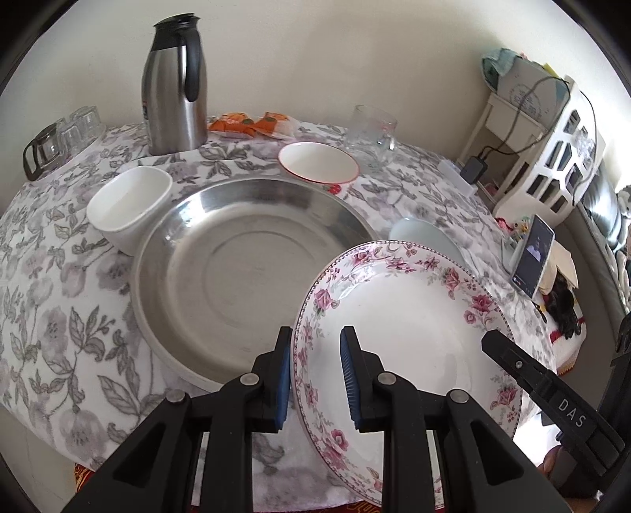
I want to know how far the surface at (257, 79) is from the camera. Answer in m. Format: JSON
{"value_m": 0.441}
I want to know how far the surface at (242, 267) is from the camera. Answer in m. Format: JSON
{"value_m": 0.229}
I want to know how far the surface at (207, 276) is from the camera. Answer in m. Format: JSON
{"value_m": 0.215}
I want to know how far the surface at (226, 219) is from the camera. Answer in m. Format: JSON
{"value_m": 0.257}
I want to know how far the surface at (251, 197) is from the camera. Answer in m. Format: JSON
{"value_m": 0.267}
I want to know how far the surface at (126, 169) is from the camera. Answer in m. Format: JSON
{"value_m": 0.312}
